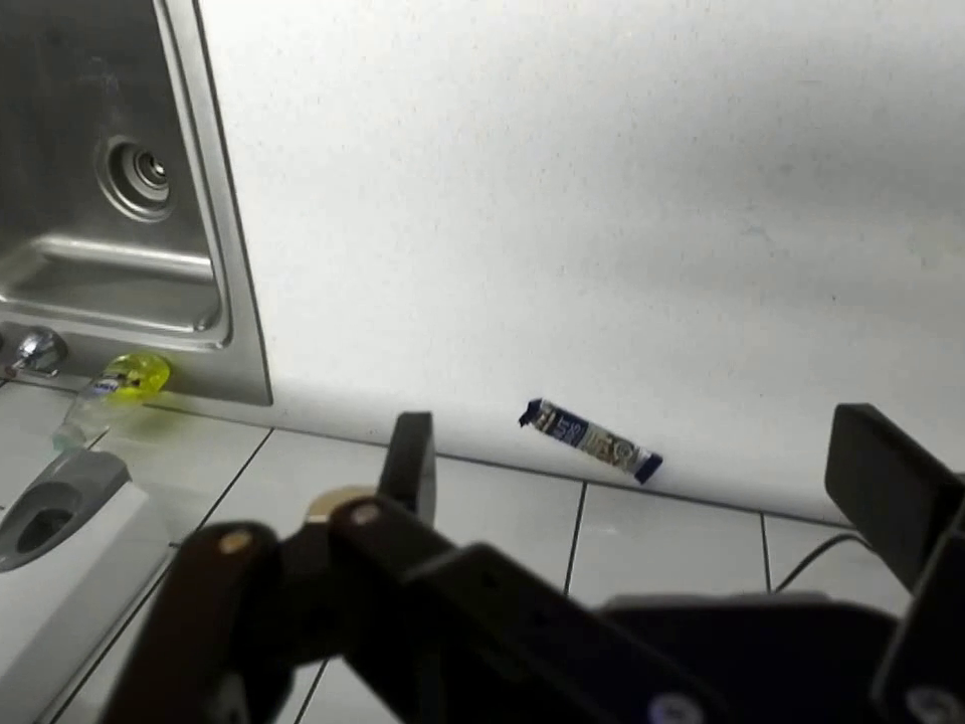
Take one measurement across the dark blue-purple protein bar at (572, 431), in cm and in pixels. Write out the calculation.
Real span ≈ 16.3 cm
Endpoints: (526, 409), (655, 471)
Span in the image = √((655 − 526)² + (471 − 409)²) = 143 px
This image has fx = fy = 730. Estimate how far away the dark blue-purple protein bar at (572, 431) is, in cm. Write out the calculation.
Distance from the camera = focal length × real span ÷ span in the image = 730 × 16.3 ÷ 143 = 83.2 cm
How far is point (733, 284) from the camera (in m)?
0.697
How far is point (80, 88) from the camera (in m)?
0.889
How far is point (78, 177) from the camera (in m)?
0.962
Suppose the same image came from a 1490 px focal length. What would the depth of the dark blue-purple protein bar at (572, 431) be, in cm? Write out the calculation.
Distance from the camera = focal length × real span ÷ span in the image = 1490 × 16.3 ÷ 143 = 169.8 cm
